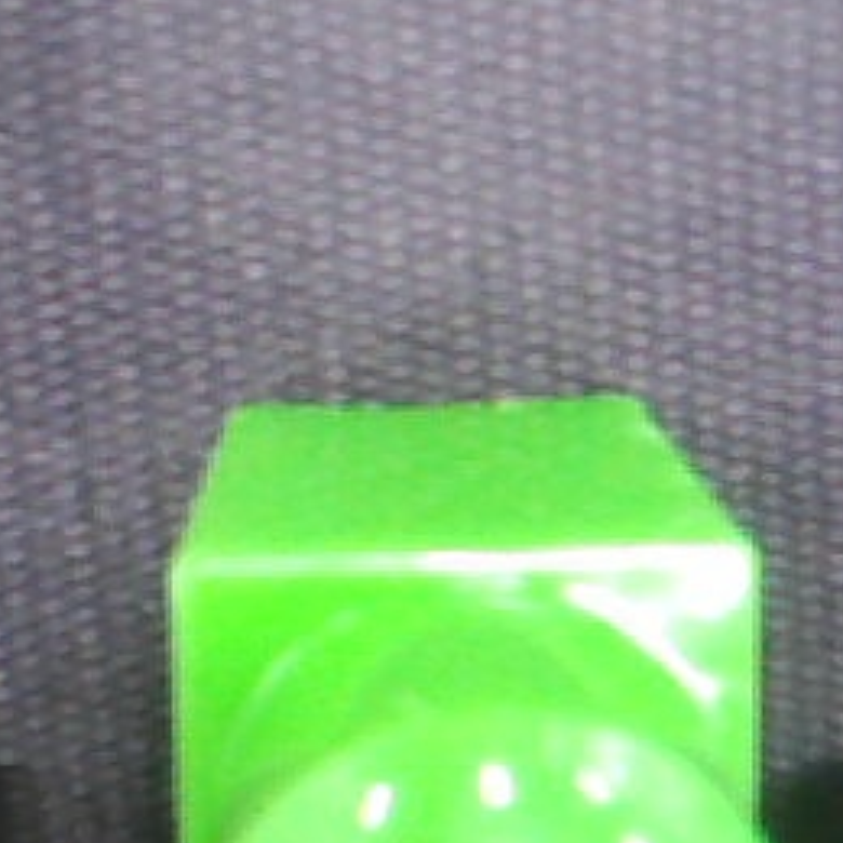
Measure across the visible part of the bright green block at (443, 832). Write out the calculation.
Physical span ≈ 3.1 cm
Opposite edges: (183, 841), (754, 823)
Span in pixels = √((754 − 183)² + (841 − 823)²) = 571 px
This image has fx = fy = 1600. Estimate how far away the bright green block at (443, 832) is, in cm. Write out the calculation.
Distance from the camera = focal length × physical span ÷ span in pixels = 1600 × 3.1 ÷ 571 = 8.7 cm
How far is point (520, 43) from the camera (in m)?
0.114
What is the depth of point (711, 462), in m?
0.121
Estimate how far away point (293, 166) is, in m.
0.116
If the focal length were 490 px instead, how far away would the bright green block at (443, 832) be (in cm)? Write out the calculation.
Distance from the camera = focal length × physical span ÷ span in pixels = 490 × 3.1 ÷ 571 = 2.7 cm
